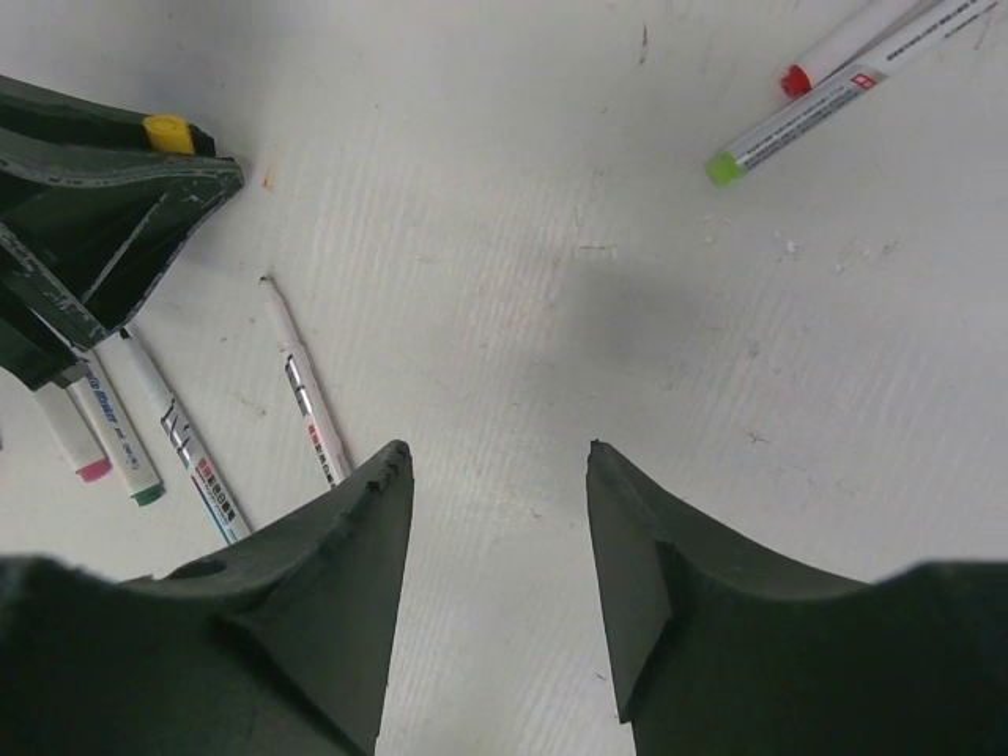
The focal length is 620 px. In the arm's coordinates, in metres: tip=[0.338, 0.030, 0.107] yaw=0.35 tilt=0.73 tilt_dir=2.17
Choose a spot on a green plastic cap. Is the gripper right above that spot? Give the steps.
Green plastic cap: at (726, 172)
Where the gripper would land: (552, 387)
Gap right in the image ≈ 0.058 m
Gap up in the image ≈ 0.077 m
Image right, in the arm's axes = (cos(yaw), sin(yaw)) = (cos(0.35), sin(0.35)) = (0.939, 0.343)
Image up, in the arm's axes = (-sin(yaw), cos(yaw)) = (-0.343, 0.939)
Move = gap right × image right + gap up × image up = 0.058 × (0.939, 0.343) + 0.077 × (-0.343, 0.939) = (0.028, 0.092) m
Goal = tip + move = (0.338, 0.030) + (0.028, 0.092) = (0.366, 0.122) m
Length of the move = √(0.028² + 0.092²) = 0.096 m
Lined up (within 0.02 m)? 0.096 ≥ 0.02, so no
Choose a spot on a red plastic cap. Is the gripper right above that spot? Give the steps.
Red plastic cap: at (796, 85)
Where the gripper would land: (552, 387)
Gap right in the image ≈ 0.078 m
Gap up in the image ≈ 0.103 m
Image right, in the arm's axes = (cos(yaw), sin(yaw)) = (cos(0.35), sin(0.35)) = (0.939, 0.343)
Image up, in the arm's axes = (-sin(yaw), cos(yaw)) = (-0.343, 0.939)
Move = gap right × image right + gap up × image up = 0.078 × (0.939, 0.343) + 0.103 × (-0.343, 0.939) = (0.038, 0.123) m
Goal = tip + move = (0.338, 0.030) + (0.038, 0.123) = (0.376, 0.153) m
Length of the move = √(0.038² + 0.123²) = 0.129 m
Lined up (within 0.02 m)? 0.129 ≥ 0.02, so no
